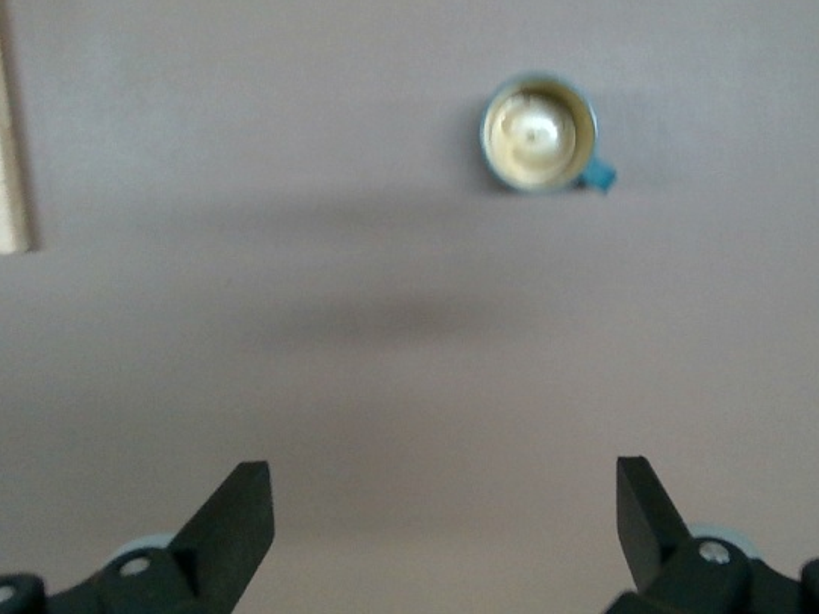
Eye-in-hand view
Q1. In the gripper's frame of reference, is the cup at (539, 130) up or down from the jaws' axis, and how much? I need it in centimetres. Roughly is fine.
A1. You'd move 12cm up.

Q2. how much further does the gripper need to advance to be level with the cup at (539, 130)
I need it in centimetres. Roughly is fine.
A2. I'd say 35cm.

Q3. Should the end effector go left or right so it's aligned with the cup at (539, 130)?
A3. Should be right.

